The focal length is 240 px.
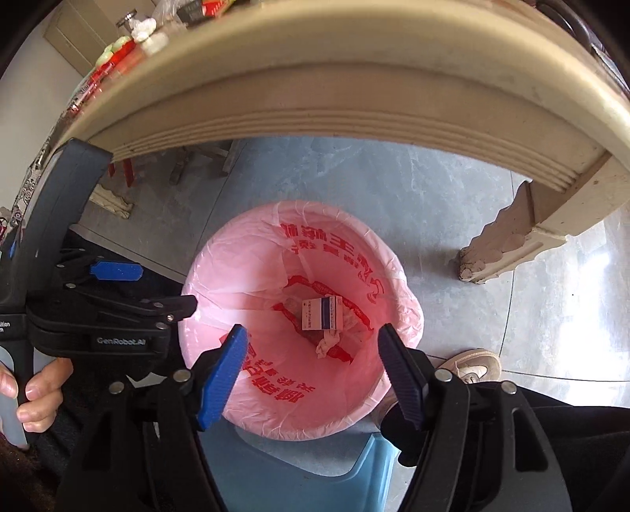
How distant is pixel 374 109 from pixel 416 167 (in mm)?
473

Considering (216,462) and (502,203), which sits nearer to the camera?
(216,462)

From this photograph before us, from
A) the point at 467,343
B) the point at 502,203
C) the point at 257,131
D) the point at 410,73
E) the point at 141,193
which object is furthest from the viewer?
the point at 141,193

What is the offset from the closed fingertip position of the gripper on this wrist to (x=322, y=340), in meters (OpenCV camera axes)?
(0.018, 0.107, 0.323)

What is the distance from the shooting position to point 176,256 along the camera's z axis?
0.632 meters

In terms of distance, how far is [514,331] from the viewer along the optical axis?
0.376 metres

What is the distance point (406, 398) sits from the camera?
0.077 m

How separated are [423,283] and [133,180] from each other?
117.3cm

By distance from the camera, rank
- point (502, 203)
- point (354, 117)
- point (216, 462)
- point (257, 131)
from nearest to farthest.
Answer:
point (354, 117), point (257, 131), point (216, 462), point (502, 203)

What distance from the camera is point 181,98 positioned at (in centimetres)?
13.5

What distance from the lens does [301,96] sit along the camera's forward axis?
13.0 centimetres

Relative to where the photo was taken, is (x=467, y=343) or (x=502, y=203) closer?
(x=467, y=343)

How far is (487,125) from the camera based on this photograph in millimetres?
100

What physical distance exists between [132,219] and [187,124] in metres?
0.815

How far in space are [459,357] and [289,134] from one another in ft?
1.495

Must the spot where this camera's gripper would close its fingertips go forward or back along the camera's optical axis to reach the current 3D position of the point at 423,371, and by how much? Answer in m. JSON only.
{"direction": "back", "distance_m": 0.051}

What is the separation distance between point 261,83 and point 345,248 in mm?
216

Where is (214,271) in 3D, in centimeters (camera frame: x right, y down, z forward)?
(-12.5, 0.7, 29.0)

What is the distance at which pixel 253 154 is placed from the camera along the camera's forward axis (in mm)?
654

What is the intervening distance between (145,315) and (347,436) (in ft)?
1.525

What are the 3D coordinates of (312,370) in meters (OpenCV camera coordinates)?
(-0.001, 0.176, 0.385)

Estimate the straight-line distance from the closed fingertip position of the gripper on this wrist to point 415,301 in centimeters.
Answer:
12.0

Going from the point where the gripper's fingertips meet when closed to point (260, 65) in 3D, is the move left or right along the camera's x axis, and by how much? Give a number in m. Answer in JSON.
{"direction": "left", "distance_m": 0.031}

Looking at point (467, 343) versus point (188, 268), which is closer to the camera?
point (467, 343)

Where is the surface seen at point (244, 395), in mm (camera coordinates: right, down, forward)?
(-83, 158, 258)

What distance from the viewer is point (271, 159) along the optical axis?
632 millimetres

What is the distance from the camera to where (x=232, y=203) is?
62.3 cm
